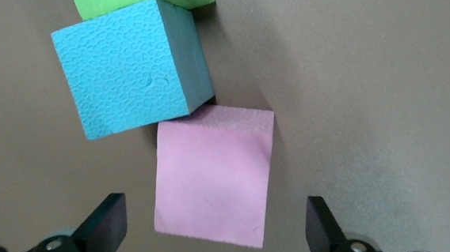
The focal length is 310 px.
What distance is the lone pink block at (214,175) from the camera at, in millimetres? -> 157 mm.
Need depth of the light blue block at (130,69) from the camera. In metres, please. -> 0.152 m.
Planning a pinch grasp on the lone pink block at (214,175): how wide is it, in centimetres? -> 5.8 cm.
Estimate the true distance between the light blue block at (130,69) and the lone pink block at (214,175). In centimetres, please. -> 6.8 cm.
